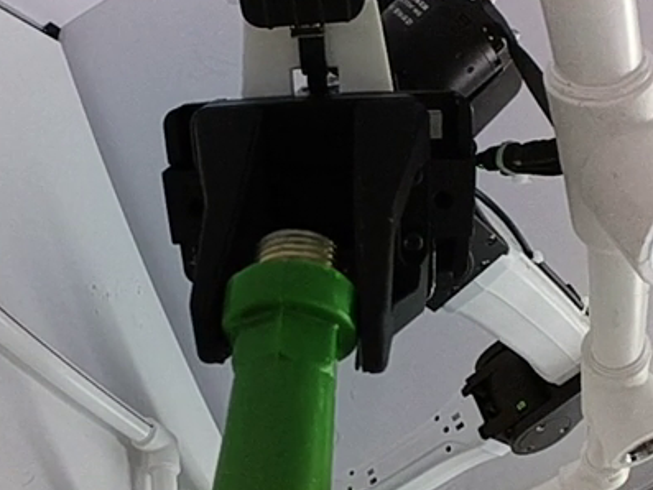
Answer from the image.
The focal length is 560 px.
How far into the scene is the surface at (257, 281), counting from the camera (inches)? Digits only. 4.0
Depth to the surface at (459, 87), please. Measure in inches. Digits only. 9.3
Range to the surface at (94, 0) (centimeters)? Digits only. 78.4
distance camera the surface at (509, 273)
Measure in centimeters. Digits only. 31.2
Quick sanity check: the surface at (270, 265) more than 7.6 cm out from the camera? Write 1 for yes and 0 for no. 1
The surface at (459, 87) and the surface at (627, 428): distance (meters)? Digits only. 0.171
